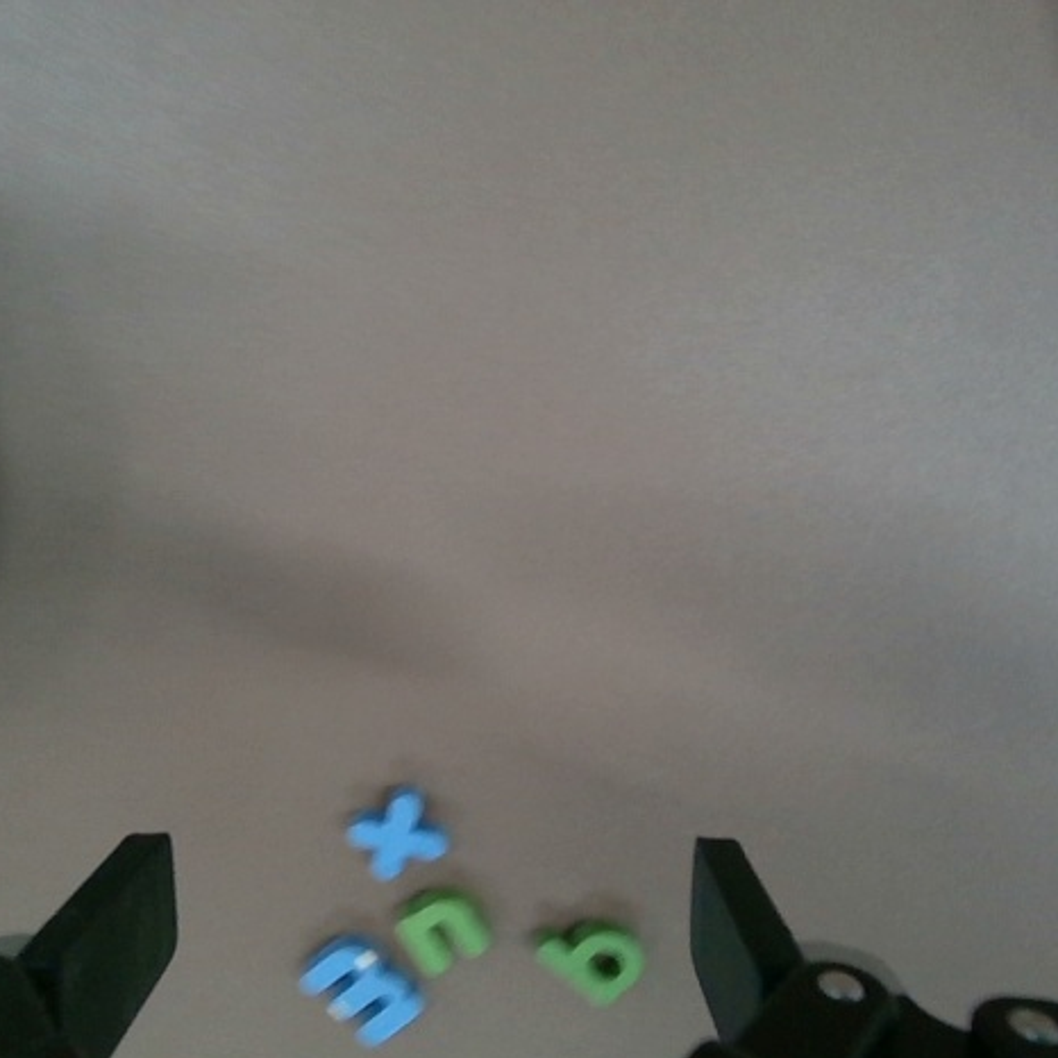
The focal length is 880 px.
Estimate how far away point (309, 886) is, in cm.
28.7
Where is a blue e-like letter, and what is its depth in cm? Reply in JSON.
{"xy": [362, 986], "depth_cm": 28.8}
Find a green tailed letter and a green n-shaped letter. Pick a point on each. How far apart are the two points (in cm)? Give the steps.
Green tailed letter: pixel (591, 959), depth ≈ 29.1 cm
Green n-shaped letter: pixel (443, 927), depth ≈ 28.9 cm
Gap in the image plane ≈ 5.0 cm
Depth gap = 29.1 - 28.9 = 0.2 cm
Straight-line distance = sqrt(gap in the image plane^2 + depth gap^2) = sqrt(5.0^2 + 0.2^2) = 5.0 cm
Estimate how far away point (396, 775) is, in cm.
27.7
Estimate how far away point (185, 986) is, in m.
0.295
